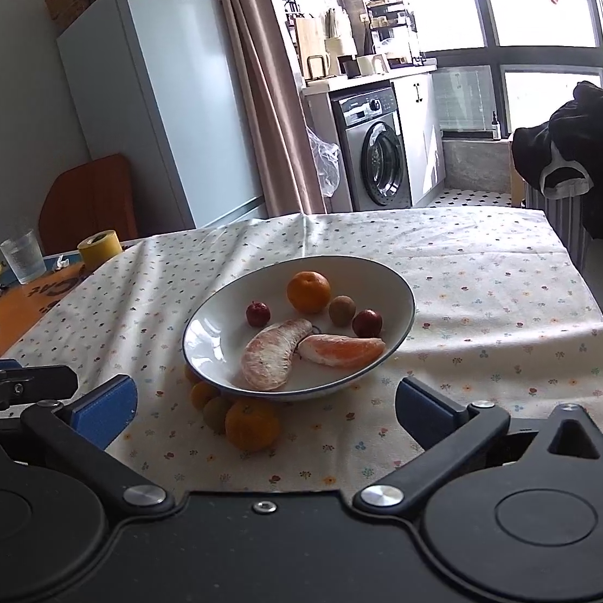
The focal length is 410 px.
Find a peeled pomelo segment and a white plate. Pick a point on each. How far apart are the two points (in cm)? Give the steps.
Peeled pomelo segment: at (266, 360), depth ≈ 33.0 cm
White plate: at (218, 334), depth ≈ 39.1 cm
Offset across the image ≈ 4.9 cm
Depth offset = 39.1 − 33.0 = 6.1 cm
Straight-line distance = √(offset across the image² + depth offset²) = √(4.9² + 6.1²) = 7.8 cm
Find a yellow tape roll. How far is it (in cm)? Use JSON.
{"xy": [103, 245], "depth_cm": 70.1}
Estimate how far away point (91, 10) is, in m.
1.01
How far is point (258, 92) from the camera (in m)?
1.29
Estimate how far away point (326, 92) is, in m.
1.60
